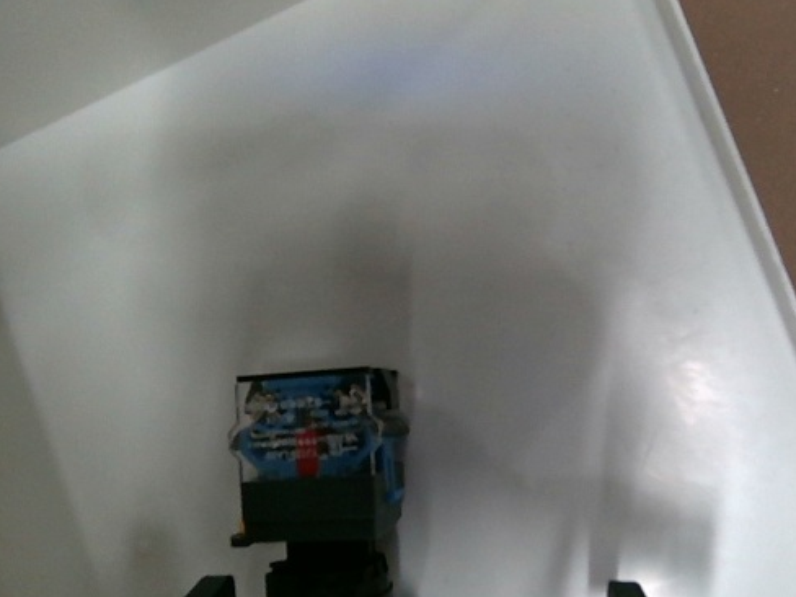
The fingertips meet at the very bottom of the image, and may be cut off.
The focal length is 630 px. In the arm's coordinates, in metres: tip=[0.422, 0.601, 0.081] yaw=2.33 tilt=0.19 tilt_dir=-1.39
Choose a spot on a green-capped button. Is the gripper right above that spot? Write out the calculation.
Green-capped button: pixel (320, 527)
Where the gripper would land: (433, 584)
Gap right in the image ≈ -0.020 m
Gap up in the image ≈ 0.024 m
Image right, in the arm's axes = (cos(yaw), sin(yaw)) = (cos(2.33), sin(2.33)) = (-0.688, 0.725)
Image up, in the arm's axes = (-sin(yaw), cos(yaw)) = (-0.725, -0.688)
Move = gap right × image right + gap up × image up = -0.020 × (-0.688, 0.725) + 0.024 × (-0.725, -0.688) = (-0.004, -0.031) m
New position = tip + move = (0.422, 0.601) + (-0.004, -0.031) = (0.418, 0.570) m
Distance to move = √((-0.004)² + (-0.031)²) = 0.031 m
Lined up (within 0.02 m)? 0.031 ≥ 0.02, so no
